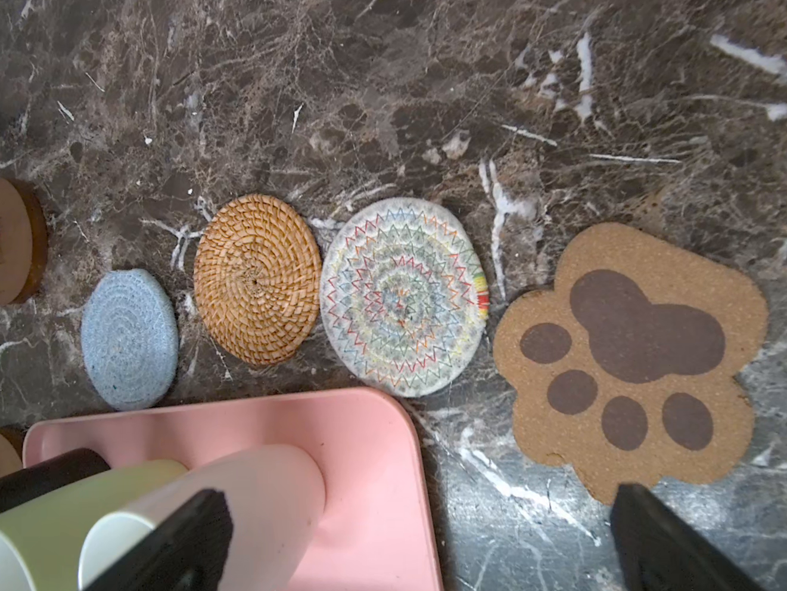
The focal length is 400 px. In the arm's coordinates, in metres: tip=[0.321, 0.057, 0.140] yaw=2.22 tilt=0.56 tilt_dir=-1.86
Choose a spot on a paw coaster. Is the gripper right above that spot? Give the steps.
Paw coaster: pixel (622, 351)
Going straight down, the gripper lands at: (506, 379)
Gap right in the picture ≈ 0.055 m
Gap up in the picture ≈ 0.017 m
Picture right, in the arm's axes = (cos(yaw), sin(yaw)) = (cos(2.22), sin(2.22)) = (-0.605, 0.797)
Picture up, in the arm's axes = (-sin(yaw), cos(yaw)) = (-0.797, -0.605)
Move = gap right * picture right + gap up * picture up = 0.055 * (-0.605, 0.797) + 0.017 * (-0.797, -0.605) = (-0.047, 0.034) m
Goal = tip + move = (0.321, 0.057) + (-0.047, 0.034) = (0.274, 0.091) m
Length of the move = sqrt((-0.047)^2 + 0.034^2) = 0.058 m
Lined up (within 0.02 m)? 0.058 >= 0.02, so no
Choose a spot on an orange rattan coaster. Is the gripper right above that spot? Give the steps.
Orange rattan coaster: pixel (257, 269)
Going straight down, the gripper lands at: (506, 379)
Gap right in the picture ≈ -0.166 m
Gap up in the picture ≈ 0.054 m
Picture right, in the arm's axes = (cos(yaw), sin(yaw)) = (cos(2.22), sin(2.22)) = (-0.605, 0.797)
Picture up, in the arm's axes = (-sin(yaw), cos(yaw)) = (-0.797, -0.605)
Move = gap right * picture right + gap up * picture up = -0.166 * (-0.605, 0.797) + 0.054 * (-0.797, -0.605) = (0.057, -0.165) m
Goal = tip + move = (0.321, 0.057) + (0.057, -0.165) = (0.378, -0.108) m
Length of the move = sqrt(0.057^2 + (-0.165)^2) = 0.175 m
Lined up (within 0.02 m)? 0.175 >= 0.02, so no
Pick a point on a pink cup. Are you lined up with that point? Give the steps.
Pink cup: pixel (268, 478)
Going straight down, the gripper lands at: (506, 379)
Gap right in the picture ≈ -0.125 m
Gap up in the picture ≈ -0.054 m
Picture right, in the arm's axes = (cos(yaw), sin(yaw)) = (cos(2.22), sin(2.22)) = (-0.605, 0.797)
Picture up, in the arm's axes = (-sin(yaw), cos(yaw)) = (-0.797, -0.605)
Move = gap right * picture right + gap up * picture up = -0.125 * (-0.605, 0.797) + (-0.054) * (-0.797, -0.605) = (0.119, -0.067) m
Goal = tip + move = (0.321, 0.057) + (0.119, -0.067) = (0.440, -0.010) m
Length of the move = sqrt(0.119^2 + (-0.067)^2) = 0.137 m
Lined up (within 0.02 m)? 0.137 >= 0.02, so no
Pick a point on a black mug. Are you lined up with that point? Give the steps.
Black mug: pixel (70, 468)
Going straight down, the gripper lands at: (506, 379)
Gap right in the picture ≈ -0.338 m
Gap up in the picture ≈ -0.093 m
Picture right, in the arm's axes = (cos(yaw), sin(yaw)) = (cos(2.22), sin(2.22)) = (-0.605, 0.797)
Picture up, in the arm's axes = (-sin(yaw), cos(yaw)) = (-0.797, -0.605)
Move = gap right * picture right + gap up * picture up = -0.338 * (-0.605, 0.797) + (-0.093) * (-0.797, -0.605) = (0.279, -0.213) m
Goal = tip + move = (0.321, 0.057) + (0.279, -0.213) = (0.600, -0.156) m
Length of the move = sqrt(0.279^2 + (-0.213)^2) = 0.351 m
Lined up (within 0.02 m)? 0.351 >= 0.02, so no
